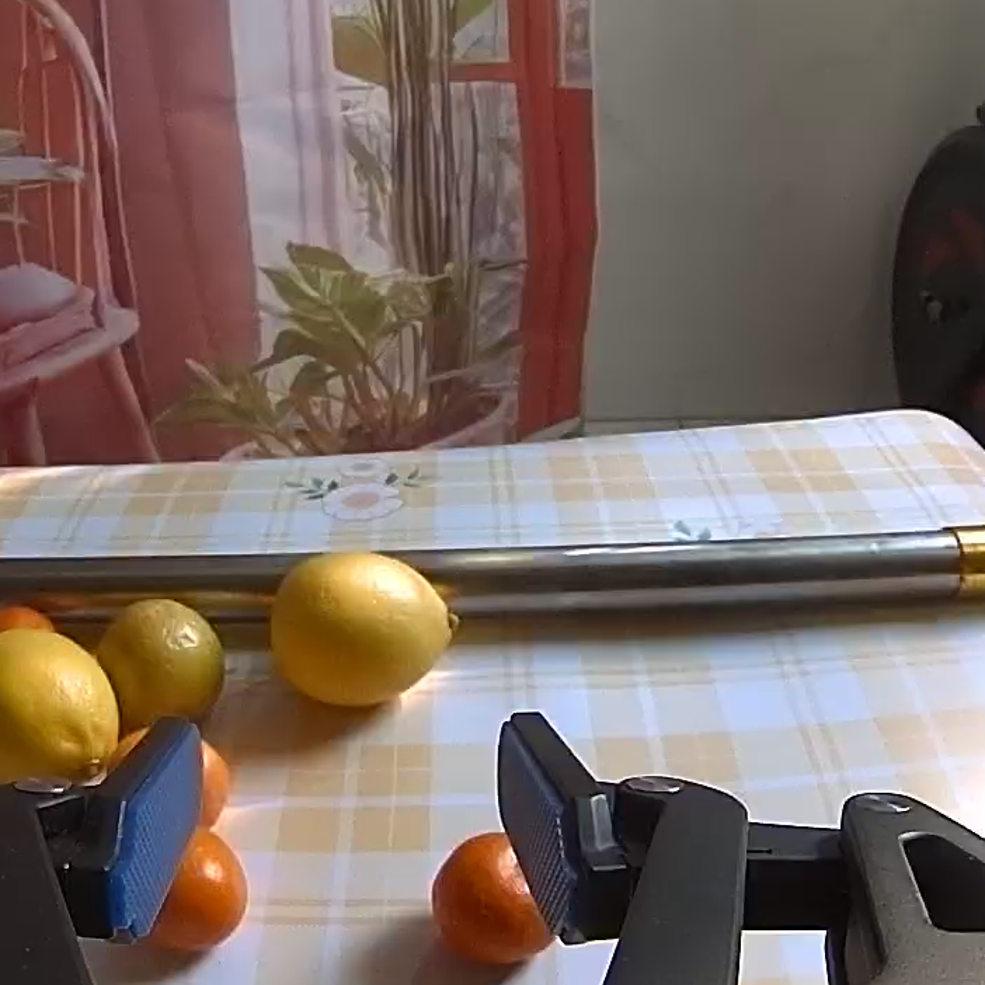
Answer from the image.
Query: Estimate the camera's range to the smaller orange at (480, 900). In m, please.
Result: 0.268 meters
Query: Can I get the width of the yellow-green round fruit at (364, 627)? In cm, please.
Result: 5.8 centimeters
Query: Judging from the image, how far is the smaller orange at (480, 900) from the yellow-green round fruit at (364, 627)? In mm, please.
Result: 113 millimeters
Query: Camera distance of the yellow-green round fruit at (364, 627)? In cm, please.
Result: 35.6 centimeters
